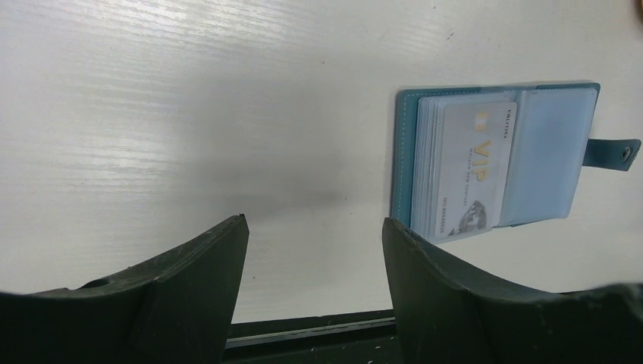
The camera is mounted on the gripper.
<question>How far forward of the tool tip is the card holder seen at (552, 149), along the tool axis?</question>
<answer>The card holder seen at (552, 149): 8.2 cm.</answer>
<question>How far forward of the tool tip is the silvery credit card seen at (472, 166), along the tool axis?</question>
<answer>The silvery credit card seen at (472, 166): 6.0 cm.</answer>
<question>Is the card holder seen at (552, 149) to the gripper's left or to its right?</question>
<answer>I'm going with right.</answer>
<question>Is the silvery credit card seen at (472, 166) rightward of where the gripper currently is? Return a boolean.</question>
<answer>True</answer>
